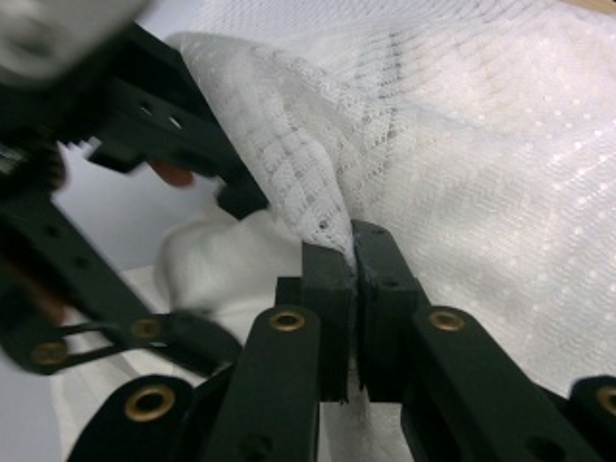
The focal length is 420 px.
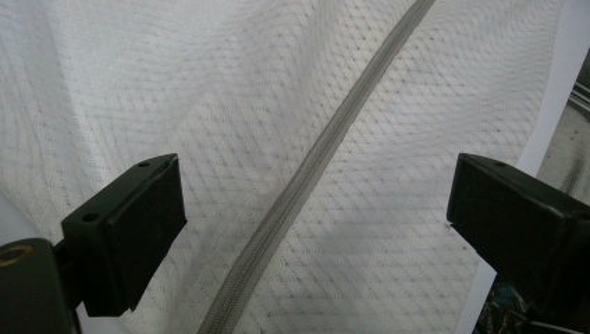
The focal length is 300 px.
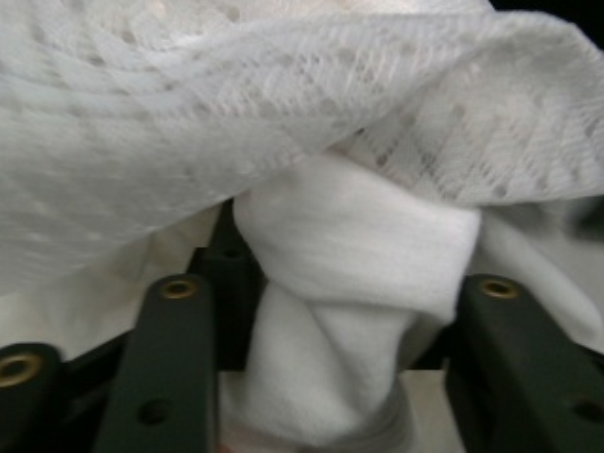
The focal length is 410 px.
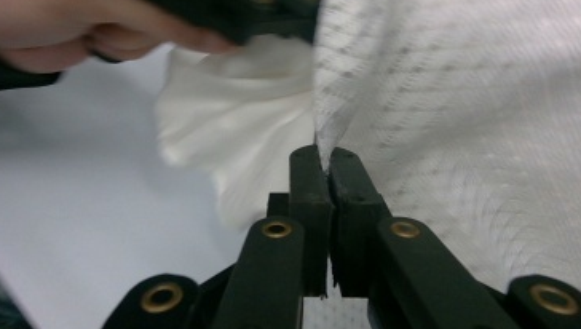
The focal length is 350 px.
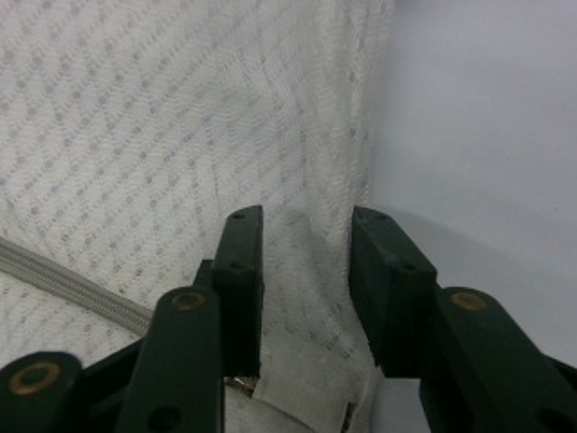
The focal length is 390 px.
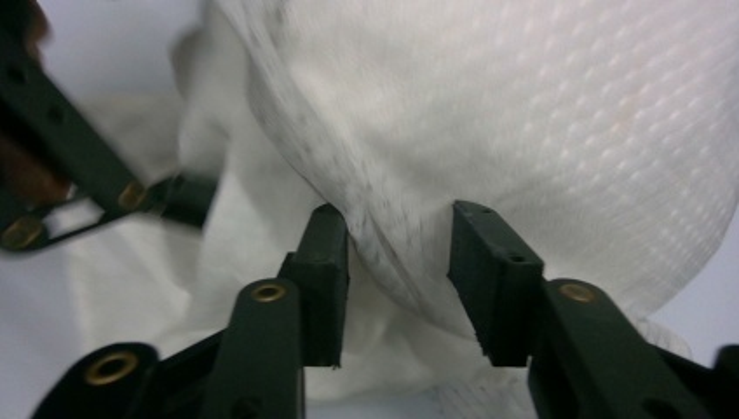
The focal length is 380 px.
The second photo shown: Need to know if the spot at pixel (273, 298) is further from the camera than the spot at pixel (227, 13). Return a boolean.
False
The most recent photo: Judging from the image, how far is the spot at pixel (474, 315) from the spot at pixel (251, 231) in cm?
8.1 centimetres.
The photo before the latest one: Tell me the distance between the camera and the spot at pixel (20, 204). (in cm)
13.2 centimetres.
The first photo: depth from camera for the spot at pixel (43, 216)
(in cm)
9.6 centimetres.
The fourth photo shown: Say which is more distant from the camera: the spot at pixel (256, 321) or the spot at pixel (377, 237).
The spot at pixel (377, 237).
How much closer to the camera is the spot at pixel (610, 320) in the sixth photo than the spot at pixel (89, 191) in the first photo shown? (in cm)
18.7 centimetres.
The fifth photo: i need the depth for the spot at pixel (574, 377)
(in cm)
6.3 centimetres.
